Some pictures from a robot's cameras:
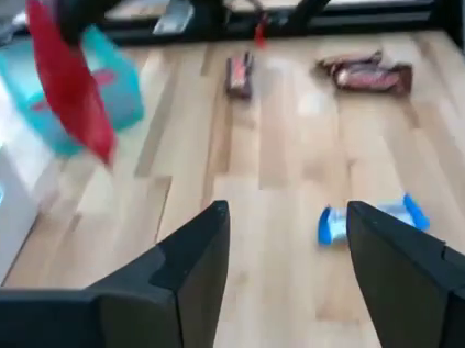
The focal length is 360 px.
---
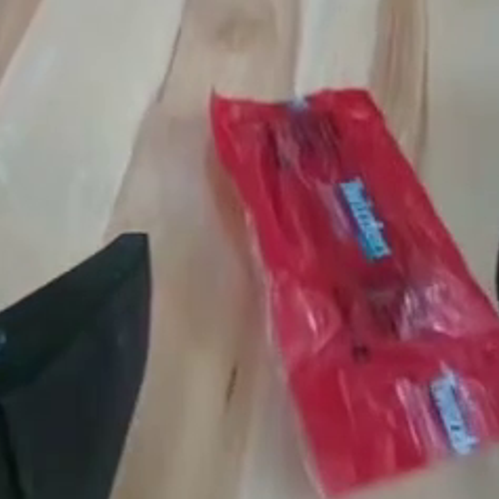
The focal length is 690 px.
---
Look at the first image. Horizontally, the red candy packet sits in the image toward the left.
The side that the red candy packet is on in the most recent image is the right.
